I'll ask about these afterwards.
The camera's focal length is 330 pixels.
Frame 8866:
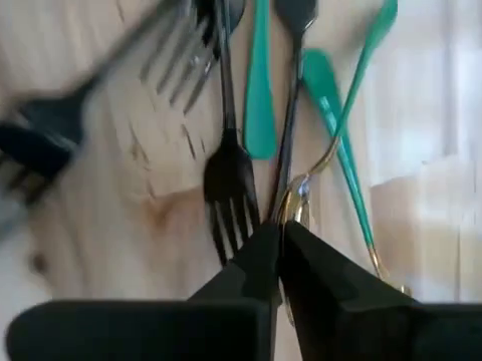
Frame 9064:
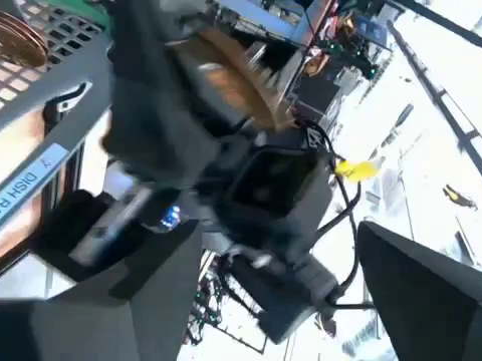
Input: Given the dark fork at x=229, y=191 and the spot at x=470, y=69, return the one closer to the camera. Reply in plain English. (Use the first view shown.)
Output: The dark fork at x=229, y=191 sits closer.
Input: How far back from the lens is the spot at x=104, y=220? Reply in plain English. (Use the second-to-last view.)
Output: Its depth is about 13.4 cm.
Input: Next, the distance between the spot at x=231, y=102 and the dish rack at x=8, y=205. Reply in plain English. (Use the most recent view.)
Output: Estimated: 15.3 cm.
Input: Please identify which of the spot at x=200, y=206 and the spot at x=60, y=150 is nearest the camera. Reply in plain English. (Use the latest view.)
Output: It looks like the spot at x=200, y=206 is nearer.
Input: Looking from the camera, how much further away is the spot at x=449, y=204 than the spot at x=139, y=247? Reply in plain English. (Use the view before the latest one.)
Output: It's 8.9 cm farther away.
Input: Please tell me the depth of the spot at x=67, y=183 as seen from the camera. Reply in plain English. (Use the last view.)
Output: Estimated at 62.5 cm.
